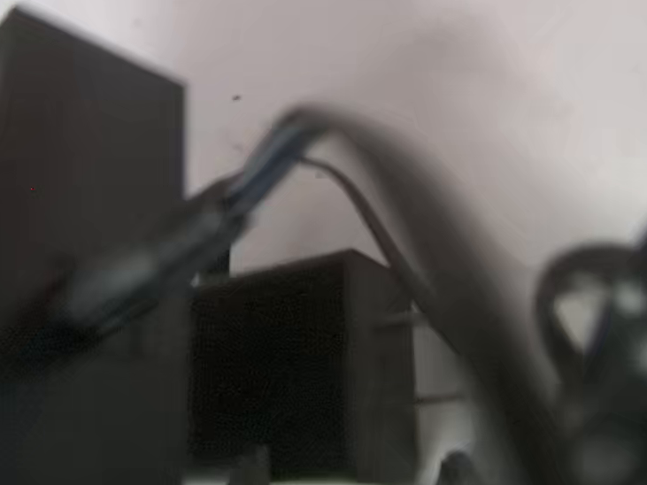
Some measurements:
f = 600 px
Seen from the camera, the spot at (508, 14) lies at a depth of 0.126 m.
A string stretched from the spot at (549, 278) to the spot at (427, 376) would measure 0.029 m.
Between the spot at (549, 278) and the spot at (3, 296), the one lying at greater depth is the spot at (549, 278).
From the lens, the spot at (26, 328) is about 0.065 m away.
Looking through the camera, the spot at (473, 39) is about 0.130 m away.
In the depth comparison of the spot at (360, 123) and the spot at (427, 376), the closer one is the spot at (427, 376).
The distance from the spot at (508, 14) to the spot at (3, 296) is 0.110 m.
